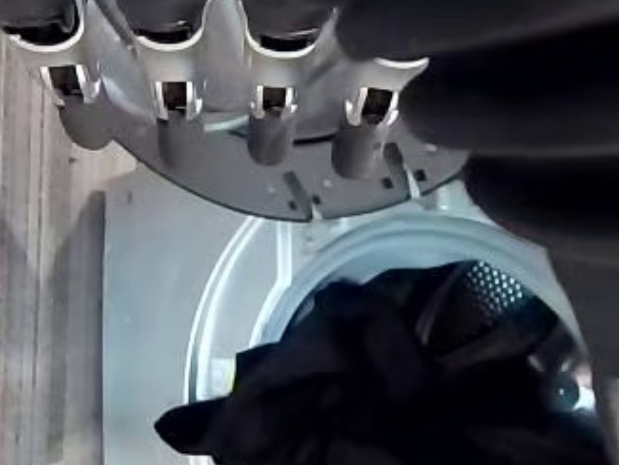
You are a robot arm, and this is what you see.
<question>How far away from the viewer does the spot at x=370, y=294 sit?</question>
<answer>approx. 515 millimetres</answer>
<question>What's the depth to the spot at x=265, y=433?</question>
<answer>approx. 520 millimetres</answer>
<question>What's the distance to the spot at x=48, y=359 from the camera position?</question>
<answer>approx. 708 millimetres</answer>
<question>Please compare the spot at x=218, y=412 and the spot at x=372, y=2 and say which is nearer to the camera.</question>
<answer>the spot at x=372, y=2</answer>
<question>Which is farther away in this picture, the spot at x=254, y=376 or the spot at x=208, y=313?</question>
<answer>the spot at x=208, y=313</answer>
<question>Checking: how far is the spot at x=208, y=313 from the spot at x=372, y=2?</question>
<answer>approx. 568 millimetres</answer>
